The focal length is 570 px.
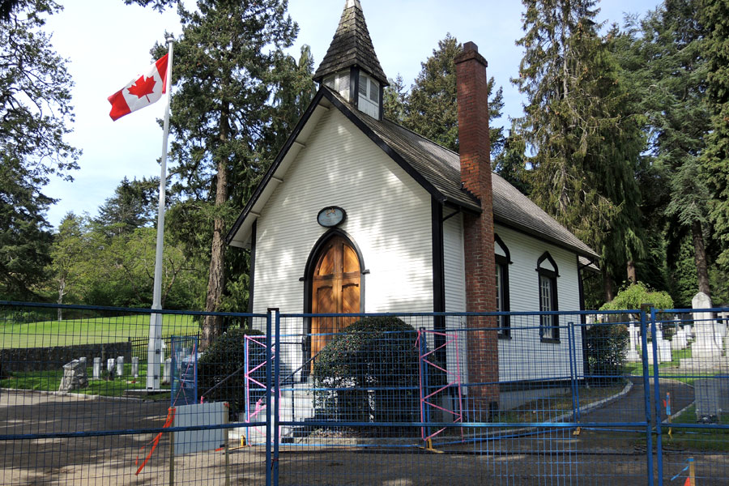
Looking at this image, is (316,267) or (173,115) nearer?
(316,267)

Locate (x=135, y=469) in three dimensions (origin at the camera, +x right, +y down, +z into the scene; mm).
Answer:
(-3426, 3390, 8547)

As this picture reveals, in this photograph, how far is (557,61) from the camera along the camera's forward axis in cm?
3406

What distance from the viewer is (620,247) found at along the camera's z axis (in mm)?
31344

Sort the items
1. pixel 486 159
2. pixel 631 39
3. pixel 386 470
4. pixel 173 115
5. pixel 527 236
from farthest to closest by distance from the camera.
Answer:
pixel 631 39 > pixel 173 115 > pixel 527 236 > pixel 486 159 > pixel 386 470

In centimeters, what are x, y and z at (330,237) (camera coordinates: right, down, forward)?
(-89, -14, 1476)

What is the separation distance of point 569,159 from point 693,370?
2680cm

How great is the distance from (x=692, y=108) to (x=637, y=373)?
3095 cm

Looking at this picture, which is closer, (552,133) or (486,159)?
(486,159)

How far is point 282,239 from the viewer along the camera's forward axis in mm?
15781

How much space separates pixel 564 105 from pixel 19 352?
30.9 m

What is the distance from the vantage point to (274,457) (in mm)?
6082

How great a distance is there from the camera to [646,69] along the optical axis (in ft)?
131

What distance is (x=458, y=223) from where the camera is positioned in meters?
13.5

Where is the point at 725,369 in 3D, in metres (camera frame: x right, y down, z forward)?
(5.41, 1.90, 8.56)

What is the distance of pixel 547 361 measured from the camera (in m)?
8.36

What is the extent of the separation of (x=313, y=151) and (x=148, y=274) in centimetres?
3799

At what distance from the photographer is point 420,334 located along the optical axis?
8945 millimetres

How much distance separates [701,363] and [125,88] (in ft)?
58.2

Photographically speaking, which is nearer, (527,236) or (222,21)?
(527,236)

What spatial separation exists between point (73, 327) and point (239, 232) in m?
11.2

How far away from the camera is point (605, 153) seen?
31.8 meters

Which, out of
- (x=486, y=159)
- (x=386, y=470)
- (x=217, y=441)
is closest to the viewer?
(x=217, y=441)
